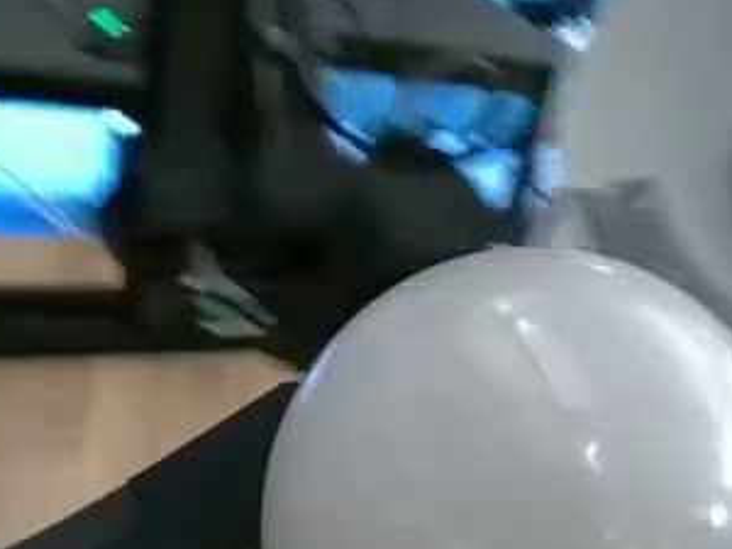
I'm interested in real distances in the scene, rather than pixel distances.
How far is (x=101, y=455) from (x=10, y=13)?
0.632m

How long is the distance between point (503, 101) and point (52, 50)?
0.505m

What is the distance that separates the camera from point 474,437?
7.1 cm

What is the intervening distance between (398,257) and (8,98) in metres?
0.661

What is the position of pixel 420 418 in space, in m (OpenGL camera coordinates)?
(0.005, -0.013, -0.073)

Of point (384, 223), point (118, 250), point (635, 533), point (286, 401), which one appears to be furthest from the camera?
point (118, 250)

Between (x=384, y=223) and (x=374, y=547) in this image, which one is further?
(x=384, y=223)

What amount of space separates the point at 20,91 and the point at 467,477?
871mm

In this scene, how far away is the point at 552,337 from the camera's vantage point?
7.4 cm

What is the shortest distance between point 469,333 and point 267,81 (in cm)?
34.2

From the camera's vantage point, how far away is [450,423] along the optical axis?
7.2 cm

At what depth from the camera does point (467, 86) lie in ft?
3.084

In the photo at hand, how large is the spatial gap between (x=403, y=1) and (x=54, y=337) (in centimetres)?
65.2

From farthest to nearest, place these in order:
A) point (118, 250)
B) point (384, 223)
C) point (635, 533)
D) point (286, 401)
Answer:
1. point (118, 250)
2. point (384, 223)
3. point (286, 401)
4. point (635, 533)

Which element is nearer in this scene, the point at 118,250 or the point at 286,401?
the point at 286,401

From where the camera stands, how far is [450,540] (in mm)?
70

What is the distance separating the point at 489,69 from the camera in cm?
92.7

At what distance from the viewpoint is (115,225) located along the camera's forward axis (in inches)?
22.05

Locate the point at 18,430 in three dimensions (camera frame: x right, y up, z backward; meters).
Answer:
(-0.220, -0.100, -0.528)

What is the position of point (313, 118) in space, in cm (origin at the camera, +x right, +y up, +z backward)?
(-2.3, 7.3, -37.5)

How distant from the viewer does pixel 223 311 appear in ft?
2.079

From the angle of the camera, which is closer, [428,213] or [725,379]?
[725,379]

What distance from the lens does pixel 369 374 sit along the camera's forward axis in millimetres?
78
